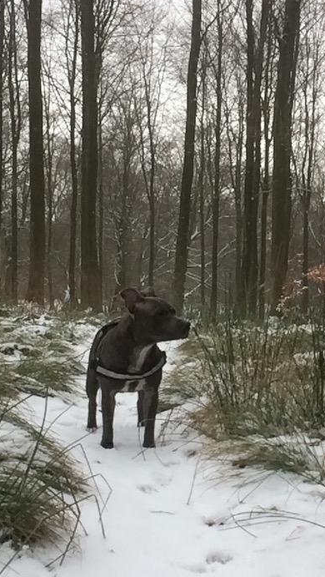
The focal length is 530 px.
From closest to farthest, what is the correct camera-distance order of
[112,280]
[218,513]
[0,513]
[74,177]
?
[0,513] < [218,513] < [74,177] < [112,280]

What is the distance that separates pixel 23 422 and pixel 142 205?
31687 millimetres

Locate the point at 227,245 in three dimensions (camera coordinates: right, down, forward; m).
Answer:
(3.81, -2.54, 30.93)

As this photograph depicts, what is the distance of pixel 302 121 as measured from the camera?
24.7 metres

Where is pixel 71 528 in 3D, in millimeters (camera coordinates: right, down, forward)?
(-410, 1072, 2409)

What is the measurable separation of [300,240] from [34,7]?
33415mm

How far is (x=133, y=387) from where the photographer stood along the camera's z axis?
3.76 meters

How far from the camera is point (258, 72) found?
14976 mm

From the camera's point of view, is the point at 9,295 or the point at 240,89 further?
the point at 240,89

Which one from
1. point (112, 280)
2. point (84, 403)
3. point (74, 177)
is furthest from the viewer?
point (112, 280)

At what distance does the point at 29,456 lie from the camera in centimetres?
270

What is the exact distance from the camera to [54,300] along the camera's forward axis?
1325 centimetres

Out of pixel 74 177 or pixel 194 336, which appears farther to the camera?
pixel 74 177

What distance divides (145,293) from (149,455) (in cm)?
114

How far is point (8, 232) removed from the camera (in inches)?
1240

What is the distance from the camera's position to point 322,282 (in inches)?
357

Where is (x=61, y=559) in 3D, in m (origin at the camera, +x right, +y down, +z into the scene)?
(-0.41, 1.09, 2.18)

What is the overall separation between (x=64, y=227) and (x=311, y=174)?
19.5 meters

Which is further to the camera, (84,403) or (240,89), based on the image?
(240,89)

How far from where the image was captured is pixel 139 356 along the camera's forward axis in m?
3.76

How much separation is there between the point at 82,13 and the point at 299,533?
13.5m

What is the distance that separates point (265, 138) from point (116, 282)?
16.2 meters

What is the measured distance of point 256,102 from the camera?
49.2ft
